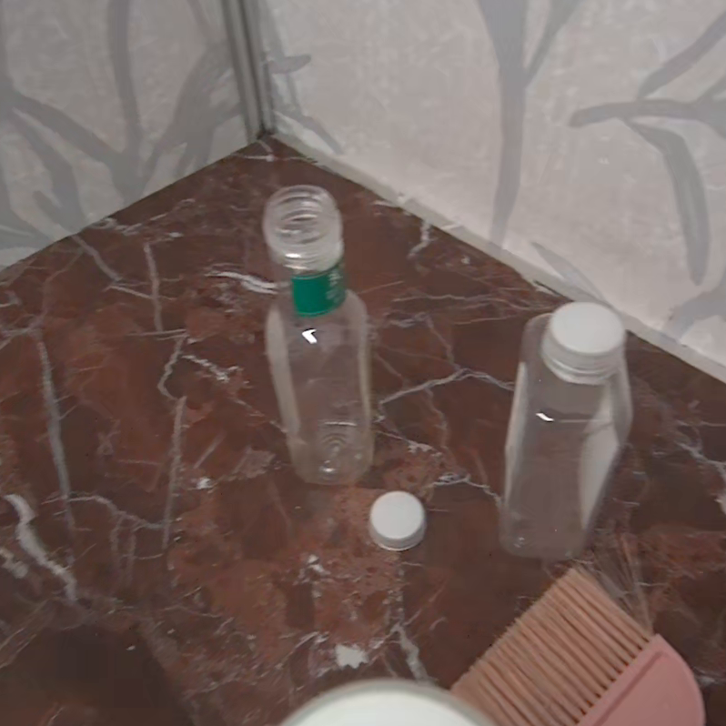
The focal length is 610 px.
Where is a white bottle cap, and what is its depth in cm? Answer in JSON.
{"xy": [583, 337], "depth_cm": 31.8}
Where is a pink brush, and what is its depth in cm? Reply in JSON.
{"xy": [583, 686], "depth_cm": 36.7}
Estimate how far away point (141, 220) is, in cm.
68.8
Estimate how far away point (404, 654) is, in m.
0.390
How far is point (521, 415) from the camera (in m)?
0.367
